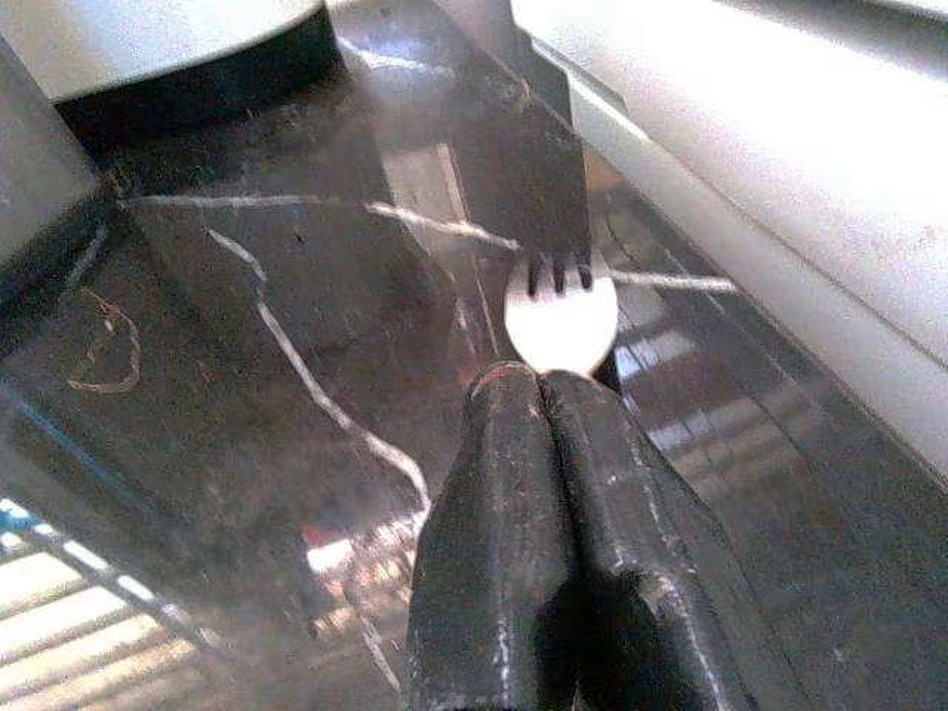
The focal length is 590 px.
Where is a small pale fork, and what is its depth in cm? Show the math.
Location: (559, 314)
Endpoints: (504, 313), (618, 313)
Apparent size = 618 − 504 = 114 px
Actual size ≈ 2.8 cm
Distance from the camera = focal length × actual size / apparent size = 590 × 2.8 / 114 = 14.5 cm
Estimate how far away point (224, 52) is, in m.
0.307
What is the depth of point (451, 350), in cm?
15.0
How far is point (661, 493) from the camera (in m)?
0.065
